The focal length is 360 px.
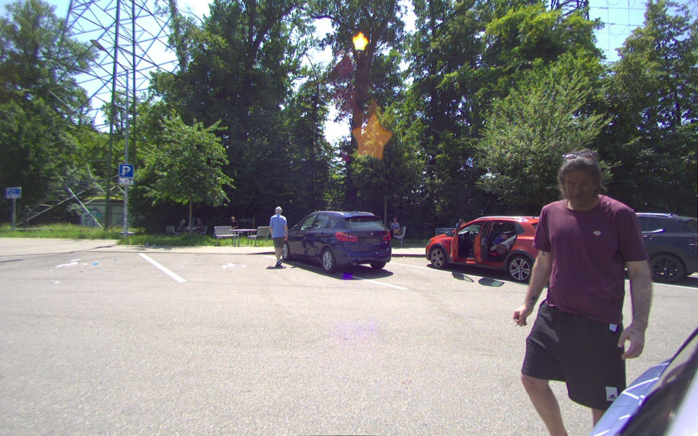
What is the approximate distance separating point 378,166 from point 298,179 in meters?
9.91

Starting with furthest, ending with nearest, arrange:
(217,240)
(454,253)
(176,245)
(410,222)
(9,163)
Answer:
(9,163) > (410,222) > (217,240) > (176,245) > (454,253)

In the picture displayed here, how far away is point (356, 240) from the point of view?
8.95m

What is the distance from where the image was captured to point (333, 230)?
923 centimetres

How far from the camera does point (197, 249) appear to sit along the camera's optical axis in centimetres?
1468

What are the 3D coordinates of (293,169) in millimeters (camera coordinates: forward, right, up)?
(28132, -3956, 3331)

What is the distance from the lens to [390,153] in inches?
731

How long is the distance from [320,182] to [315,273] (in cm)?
1881

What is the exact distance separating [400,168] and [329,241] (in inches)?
374

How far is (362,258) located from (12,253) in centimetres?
1300

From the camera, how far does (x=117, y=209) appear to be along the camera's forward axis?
125 feet

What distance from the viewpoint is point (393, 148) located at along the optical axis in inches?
696

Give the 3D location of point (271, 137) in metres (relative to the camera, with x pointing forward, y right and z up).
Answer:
(27.81, -5.64, 5.67)

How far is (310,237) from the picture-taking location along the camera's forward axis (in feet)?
34.2

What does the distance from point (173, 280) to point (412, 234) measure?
753 inches

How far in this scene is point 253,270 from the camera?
960 centimetres

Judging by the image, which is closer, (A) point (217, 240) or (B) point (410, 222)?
(A) point (217, 240)

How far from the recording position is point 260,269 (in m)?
9.83

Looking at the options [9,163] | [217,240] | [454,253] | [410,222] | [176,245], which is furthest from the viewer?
[9,163]

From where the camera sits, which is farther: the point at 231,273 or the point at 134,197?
the point at 134,197

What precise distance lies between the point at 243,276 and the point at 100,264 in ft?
16.1

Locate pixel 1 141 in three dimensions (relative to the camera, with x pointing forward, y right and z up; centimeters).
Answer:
(2688, -2557, 517)

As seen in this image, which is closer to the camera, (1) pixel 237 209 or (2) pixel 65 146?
(1) pixel 237 209
